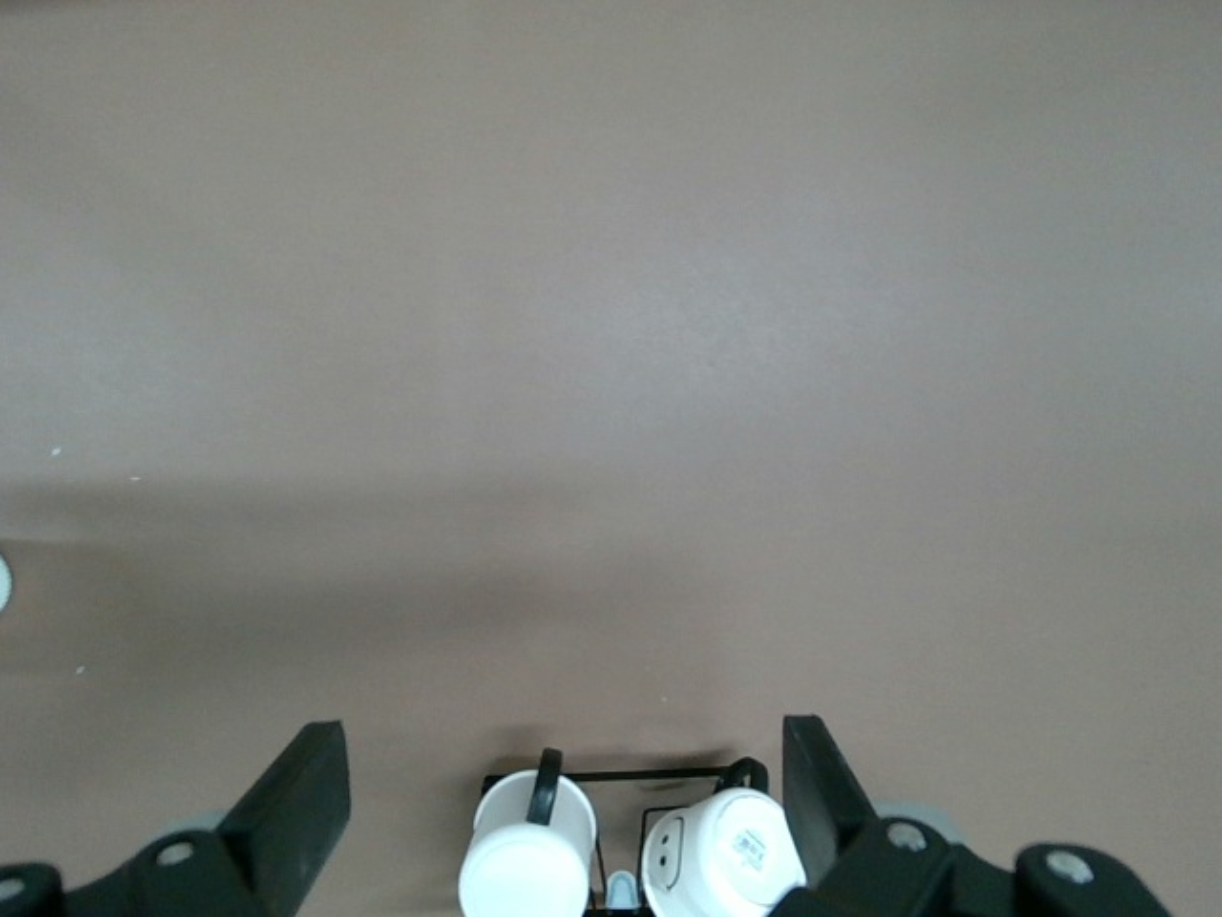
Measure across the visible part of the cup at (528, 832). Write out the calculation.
Physical span ≈ 9.0 cm
Opposite edges: (474, 832), (594, 832)
Span in the image = 594 - 474 = 120 px
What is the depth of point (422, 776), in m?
0.631
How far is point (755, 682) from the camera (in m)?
0.630
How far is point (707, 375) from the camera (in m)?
0.604
